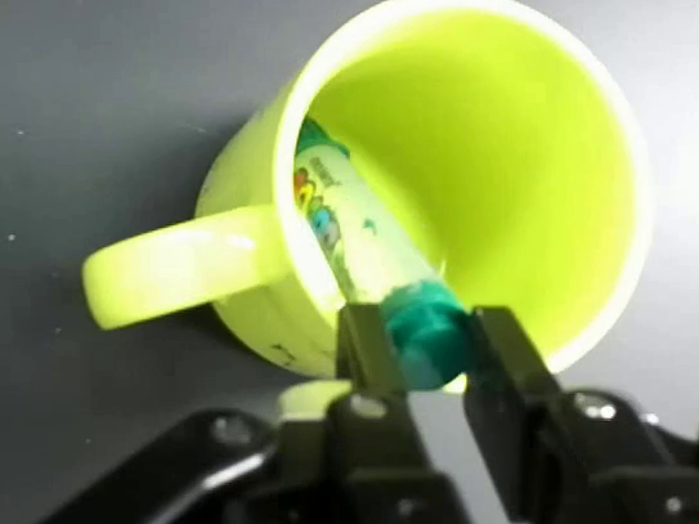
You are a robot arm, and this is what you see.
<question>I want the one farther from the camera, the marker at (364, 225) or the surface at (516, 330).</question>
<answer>the marker at (364, 225)</answer>
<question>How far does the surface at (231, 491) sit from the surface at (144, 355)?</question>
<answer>approximately 16.5 centimeters</answer>
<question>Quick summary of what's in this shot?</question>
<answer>A black gripper is at the green end of a white marker that sits inside a yellow-green mug on a dark grey surface.</answer>
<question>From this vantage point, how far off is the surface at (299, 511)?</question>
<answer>approximately 12.0 centimeters</answer>
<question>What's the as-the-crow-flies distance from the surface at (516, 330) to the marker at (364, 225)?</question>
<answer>approximately 6.3 centimeters</answer>
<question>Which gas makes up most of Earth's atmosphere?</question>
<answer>Nitrogen</answer>
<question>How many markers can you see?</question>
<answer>There is one marker.</answer>
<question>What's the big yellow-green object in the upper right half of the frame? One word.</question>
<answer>Mug</answer>
